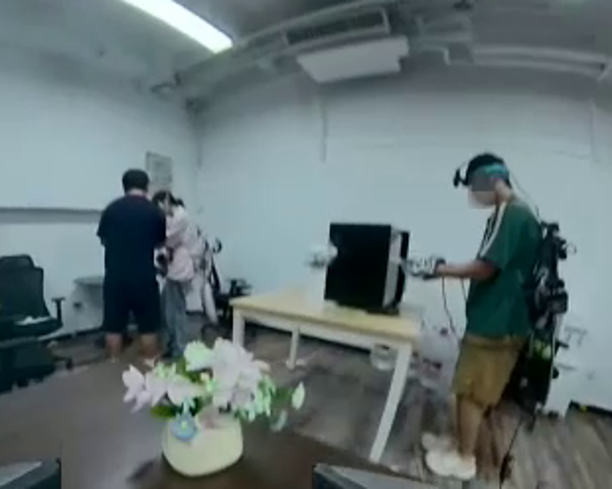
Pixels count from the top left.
For this image, determine the depth of point <229, 383>.
a) 0.34m
b) 0.59m
a
For this image, determine the depth of point <285, 231>.
a) 7.64m
b) 3.65m
b
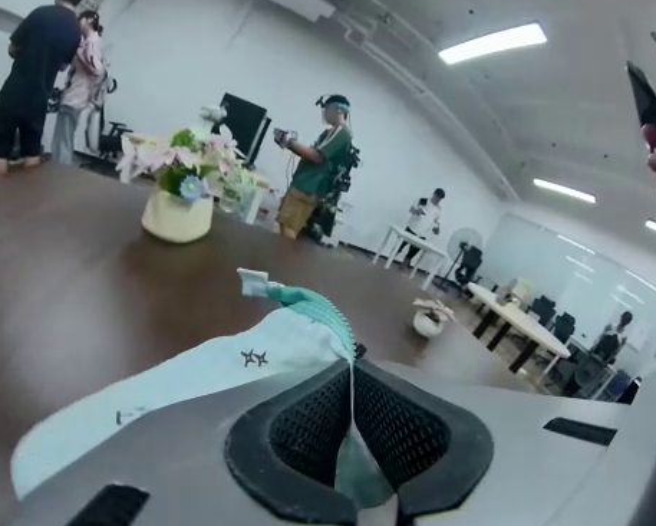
For this image, determine the depth of point <497, 219>.
a) 2.49m
b) 4.58m
b
For this image, determine the depth of point <193, 171>.
a) 0.13m
b) 0.19m
c) 0.42m
d) 0.28m
d
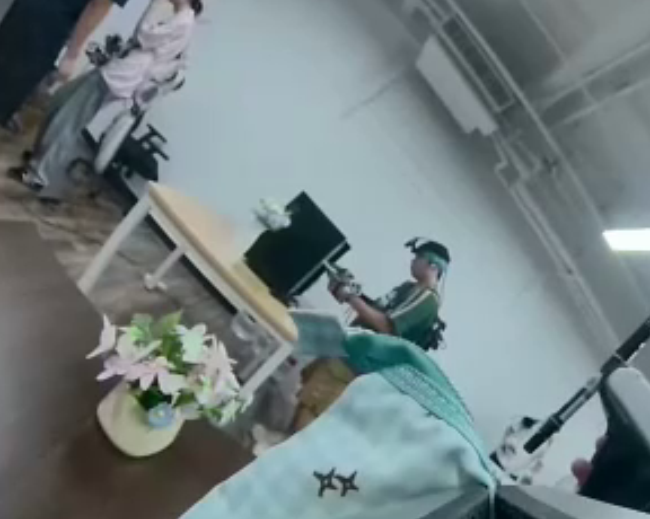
For this image, determine the depth of point <432, 170>.
a) 2.10m
b) 1.31m
c) 3.39m
c
For this image, determine the depth of point <547, 116>.
a) 1.44m
b) 2.85m
c) 5.63m
b
